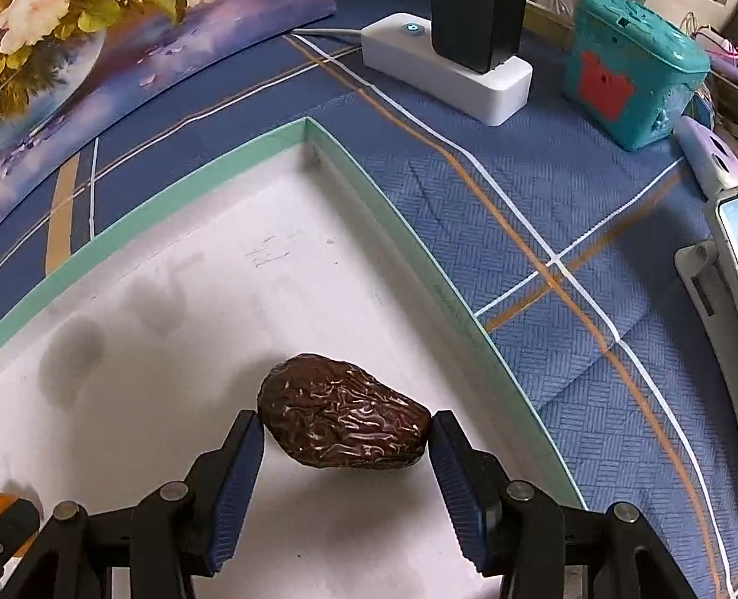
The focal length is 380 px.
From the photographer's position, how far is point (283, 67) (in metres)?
0.248

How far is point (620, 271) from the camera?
0.504 ft

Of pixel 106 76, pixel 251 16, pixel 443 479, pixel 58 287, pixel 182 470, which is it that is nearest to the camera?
pixel 443 479

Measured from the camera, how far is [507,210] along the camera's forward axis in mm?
170

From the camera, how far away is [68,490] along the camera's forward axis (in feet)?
0.411

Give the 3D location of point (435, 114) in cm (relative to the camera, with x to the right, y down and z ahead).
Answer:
(4.2, -11.3, 20.8)

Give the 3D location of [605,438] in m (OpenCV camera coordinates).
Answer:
(0.097, 0.054, 0.124)

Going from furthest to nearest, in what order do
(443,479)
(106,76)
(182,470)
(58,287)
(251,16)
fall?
(251,16) > (106,76) > (58,287) > (182,470) > (443,479)

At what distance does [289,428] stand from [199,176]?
124 mm

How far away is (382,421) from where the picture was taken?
0.357 ft

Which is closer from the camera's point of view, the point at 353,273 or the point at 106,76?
the point at 353,273

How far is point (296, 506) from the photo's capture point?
0.122m

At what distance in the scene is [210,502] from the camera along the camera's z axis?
0.219 ft

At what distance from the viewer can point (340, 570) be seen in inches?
4.38

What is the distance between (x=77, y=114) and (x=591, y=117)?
39.6cm

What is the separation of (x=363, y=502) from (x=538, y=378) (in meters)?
0.083

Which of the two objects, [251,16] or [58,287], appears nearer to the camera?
[58,287]

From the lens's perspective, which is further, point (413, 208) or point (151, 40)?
point (151, 40)

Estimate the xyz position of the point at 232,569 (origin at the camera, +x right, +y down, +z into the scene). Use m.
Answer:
(-0.052, 0.104, 0.112)

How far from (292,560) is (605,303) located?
169mm

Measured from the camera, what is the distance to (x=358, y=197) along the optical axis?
158 mm

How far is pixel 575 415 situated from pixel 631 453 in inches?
1.32

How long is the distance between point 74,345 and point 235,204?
0.388 ft
